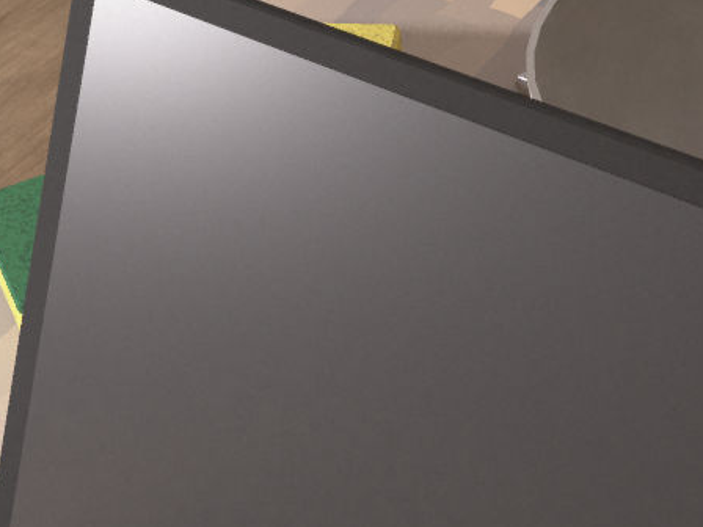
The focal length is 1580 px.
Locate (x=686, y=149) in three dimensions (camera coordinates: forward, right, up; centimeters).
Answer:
(63.8, 13.7, 4.6)

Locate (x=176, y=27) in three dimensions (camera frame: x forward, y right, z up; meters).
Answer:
(0.436, -0.048, 0.065)

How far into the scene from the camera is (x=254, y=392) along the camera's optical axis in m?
0.44

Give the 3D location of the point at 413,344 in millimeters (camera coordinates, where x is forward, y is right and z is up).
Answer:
(410, 16, -21)

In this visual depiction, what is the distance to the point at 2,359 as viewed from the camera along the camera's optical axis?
59.7 centimetres

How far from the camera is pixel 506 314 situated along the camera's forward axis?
0.39 m

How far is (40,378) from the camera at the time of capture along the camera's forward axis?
49.0 centimetres

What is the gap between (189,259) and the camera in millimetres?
448

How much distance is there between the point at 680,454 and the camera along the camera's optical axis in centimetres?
37.3

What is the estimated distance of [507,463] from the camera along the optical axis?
40.1 cm

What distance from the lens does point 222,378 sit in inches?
17.68

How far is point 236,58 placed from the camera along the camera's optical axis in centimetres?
42.7
